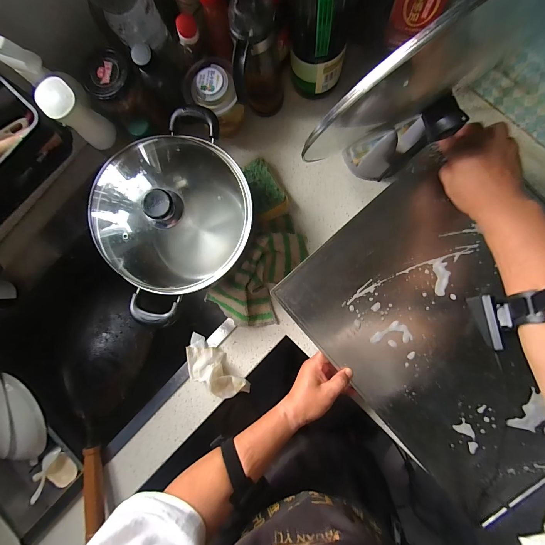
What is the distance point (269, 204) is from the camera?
0.50 m

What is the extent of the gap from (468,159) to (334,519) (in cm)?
49.7

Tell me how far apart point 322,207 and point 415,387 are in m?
0.36

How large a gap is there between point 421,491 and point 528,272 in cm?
68.3

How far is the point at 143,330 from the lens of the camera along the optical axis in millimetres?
511

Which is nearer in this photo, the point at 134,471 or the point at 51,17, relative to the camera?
the point at 51,17

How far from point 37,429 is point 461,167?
36.75 inches

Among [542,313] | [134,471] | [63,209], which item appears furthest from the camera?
[63,209]

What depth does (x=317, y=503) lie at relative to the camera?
0.35 m

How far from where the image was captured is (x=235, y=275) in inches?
20.16

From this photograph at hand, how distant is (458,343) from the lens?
1.448ft

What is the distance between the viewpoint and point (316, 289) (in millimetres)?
446

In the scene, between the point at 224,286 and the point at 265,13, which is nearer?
the point at 265,13

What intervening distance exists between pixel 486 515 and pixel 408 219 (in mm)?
493

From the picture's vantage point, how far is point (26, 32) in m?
0.39

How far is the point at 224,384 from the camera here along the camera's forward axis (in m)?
0.52

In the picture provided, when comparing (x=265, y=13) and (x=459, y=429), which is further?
(x=459, y=429)

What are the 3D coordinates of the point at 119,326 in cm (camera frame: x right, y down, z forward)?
(-29.0, 10.3, 51.0)

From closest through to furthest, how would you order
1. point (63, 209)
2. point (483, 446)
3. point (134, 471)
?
point (483, 446), point (134, 471), point (63, 209)

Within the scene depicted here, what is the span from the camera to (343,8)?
39.7cm

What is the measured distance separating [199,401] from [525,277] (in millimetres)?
556

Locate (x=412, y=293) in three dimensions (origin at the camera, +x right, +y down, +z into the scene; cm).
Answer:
(23.4, 3.5, 45.1)

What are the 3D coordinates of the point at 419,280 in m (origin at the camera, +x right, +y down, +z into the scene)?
(0.245, 0.013, 0.450)
